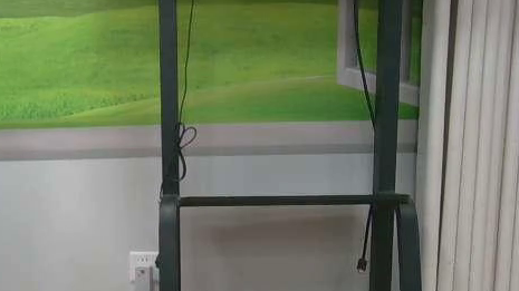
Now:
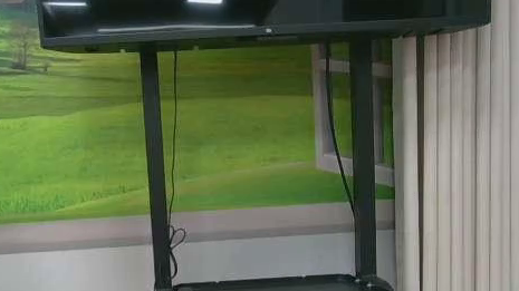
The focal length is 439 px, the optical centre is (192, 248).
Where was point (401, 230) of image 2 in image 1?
[424, 146]
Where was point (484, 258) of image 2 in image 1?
[512, 177]
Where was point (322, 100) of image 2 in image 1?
[347, 9]
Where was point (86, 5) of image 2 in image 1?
out of view
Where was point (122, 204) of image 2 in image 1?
[132, 113]
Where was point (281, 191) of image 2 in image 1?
[299, 106]
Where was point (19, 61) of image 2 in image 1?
out of view
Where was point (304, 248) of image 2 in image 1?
[319, 167]
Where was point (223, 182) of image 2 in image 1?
[238, 94]
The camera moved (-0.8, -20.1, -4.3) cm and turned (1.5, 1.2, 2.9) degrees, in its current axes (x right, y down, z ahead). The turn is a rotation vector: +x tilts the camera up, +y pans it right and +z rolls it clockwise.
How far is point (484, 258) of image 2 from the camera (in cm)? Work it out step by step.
In image 1: (512, 177)
Lens distortion: small
Without the rotation = (512, 177) rotated by (-1.5, -1.2, -2.9) degrees = (493, 174)
Shift in y = 174 - 258 = -84 px
Pixels from centre = 174 - 248 = -74 px
Depth = (focal length * move down - pixels from centre * move ahead) / shift = (439 * (-20.1) - (-74) * (-4.3)) / (-84) = (-8823.9 - 318.2) / (-84) = -9142.1 / (-84) = 108.8 cm
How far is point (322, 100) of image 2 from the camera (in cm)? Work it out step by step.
In image 1: (347, 9)
Lens distortion: small
Without the rotation = (347, 9) rotated by (-1.5, -1.2, -2.9) degrees = (323, 18)
Shift in y = 18 - 100 = -82 px
Pixels from centre = 18 - 248 = -230 px
Depth = (focal length * move down - pixels from centre * move ahead) / shift = (439 * (-20.1) - (-230) * (-4.3)) / (-82) = (-8823.9 - 989) / (-82) = -9812.9 / (-82) = 119.7 cm
